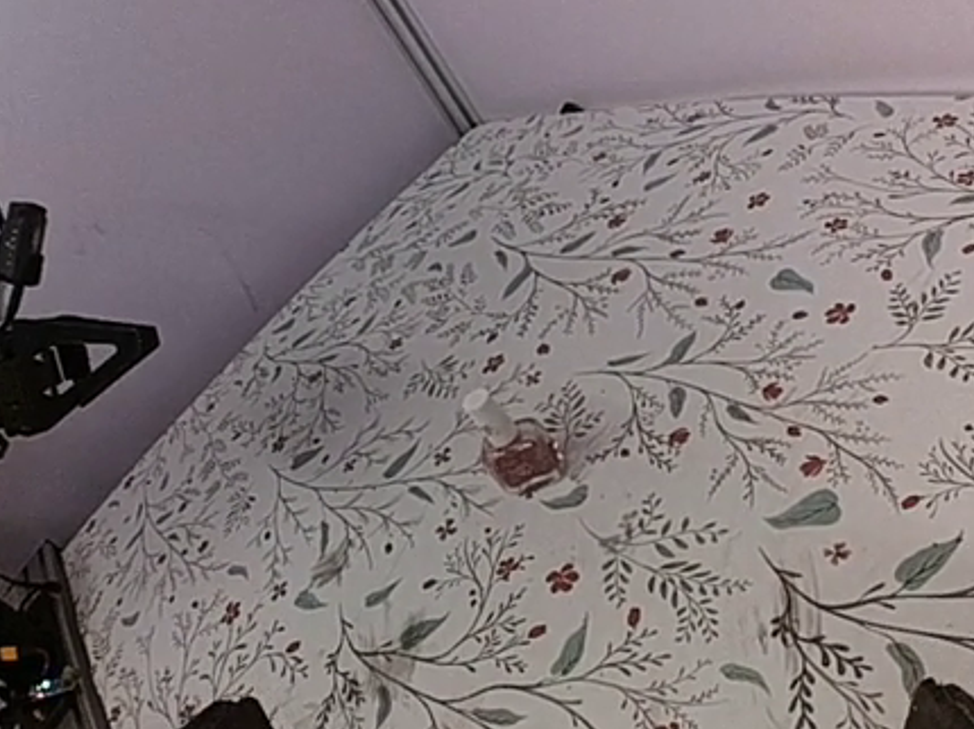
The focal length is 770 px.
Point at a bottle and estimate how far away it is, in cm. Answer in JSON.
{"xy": [522, 460], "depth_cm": 41.0}
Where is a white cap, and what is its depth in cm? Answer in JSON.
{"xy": [483, 408], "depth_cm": 41.2}
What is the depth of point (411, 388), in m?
0.56
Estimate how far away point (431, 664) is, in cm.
35.9
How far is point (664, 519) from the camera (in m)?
0.36
